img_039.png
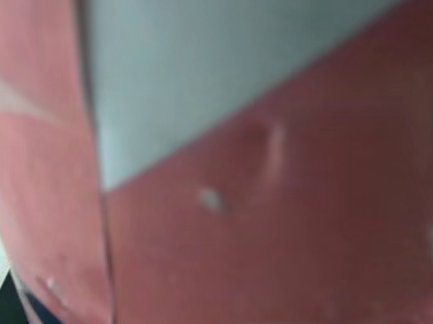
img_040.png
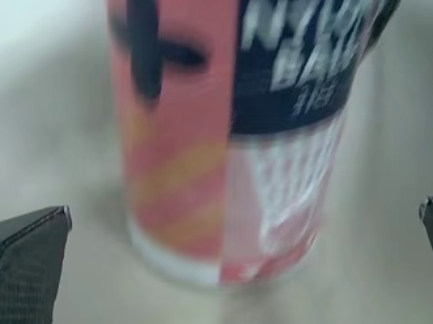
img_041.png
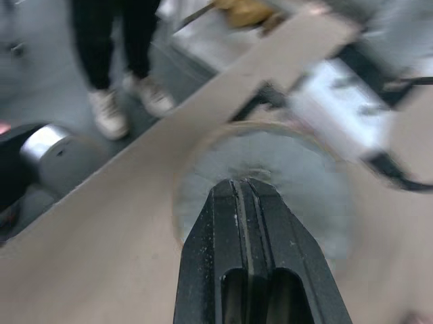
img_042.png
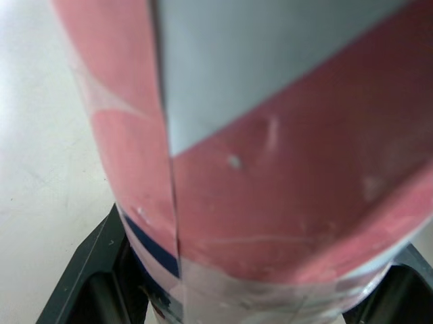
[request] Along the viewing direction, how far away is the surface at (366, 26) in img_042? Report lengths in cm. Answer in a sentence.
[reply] The surface at (366, 26) in img_042 sits 10.1 centimeters from the camera.
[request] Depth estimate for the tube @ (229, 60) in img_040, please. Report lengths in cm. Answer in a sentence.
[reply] The distance between the camera and the tube @ (229, 60) in img_040 comes out to 10.1 centimeters.
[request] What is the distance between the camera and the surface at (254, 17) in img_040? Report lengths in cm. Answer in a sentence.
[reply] The surface at (254, 17) in img_040 sits 9.5 centimeters from the camera.
